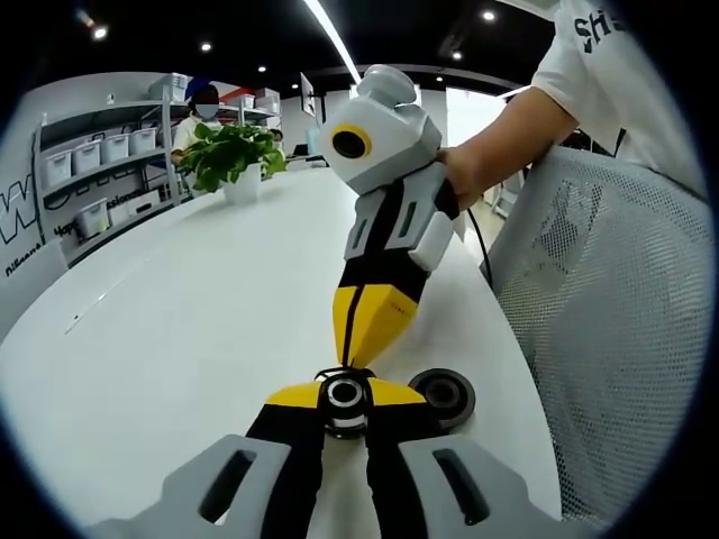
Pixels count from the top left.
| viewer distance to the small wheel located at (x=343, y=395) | 11.8cm |
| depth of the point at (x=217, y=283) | 26.1cm |
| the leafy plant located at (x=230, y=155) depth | 59.7cm |
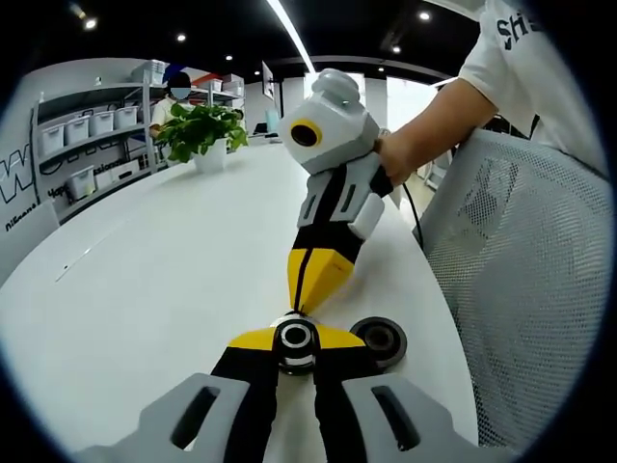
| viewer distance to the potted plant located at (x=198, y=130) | 59.3cm |
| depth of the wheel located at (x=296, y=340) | 11.9cm |
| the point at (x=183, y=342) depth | 12.4cm |
